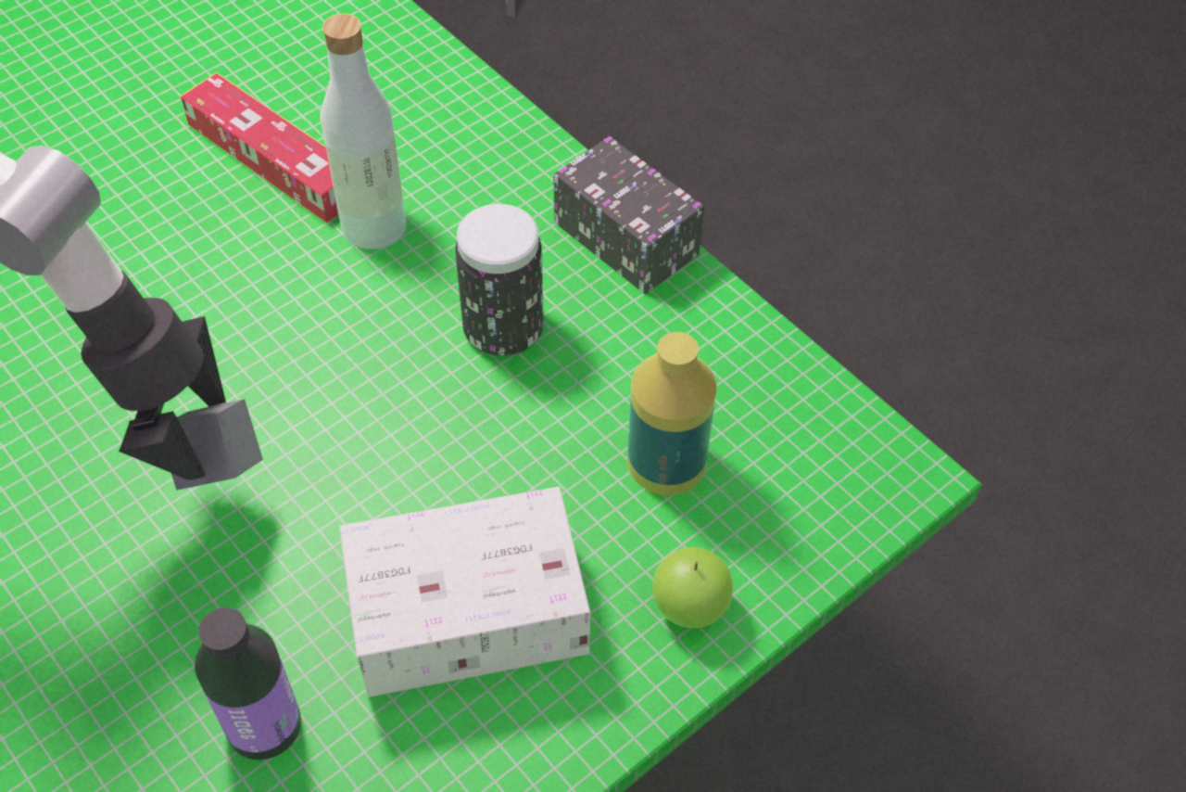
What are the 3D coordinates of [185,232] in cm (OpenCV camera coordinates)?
(-37.6, -15.1, 131.0)

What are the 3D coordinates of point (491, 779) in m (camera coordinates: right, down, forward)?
(-0.072, 0.272, 1.007)

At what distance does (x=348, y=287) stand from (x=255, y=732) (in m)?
0.444

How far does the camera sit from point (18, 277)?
50.21 inches

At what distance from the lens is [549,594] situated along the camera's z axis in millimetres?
1018

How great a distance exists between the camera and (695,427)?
1.079 m

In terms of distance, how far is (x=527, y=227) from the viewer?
115.3 centimetres

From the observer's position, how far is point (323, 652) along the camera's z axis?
106.3 cm

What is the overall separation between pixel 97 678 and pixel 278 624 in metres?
0.135

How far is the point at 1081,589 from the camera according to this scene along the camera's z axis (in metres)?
1.796

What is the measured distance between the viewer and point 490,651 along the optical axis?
3.366ft

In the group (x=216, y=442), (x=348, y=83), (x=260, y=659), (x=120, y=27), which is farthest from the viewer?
(x=120, y=27)

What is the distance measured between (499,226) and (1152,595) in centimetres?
108.1

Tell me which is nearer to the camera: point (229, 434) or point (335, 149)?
point (229, 434)

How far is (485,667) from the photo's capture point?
1.045 m

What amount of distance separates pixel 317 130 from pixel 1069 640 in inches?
42.84

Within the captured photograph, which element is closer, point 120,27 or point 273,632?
point 273,632
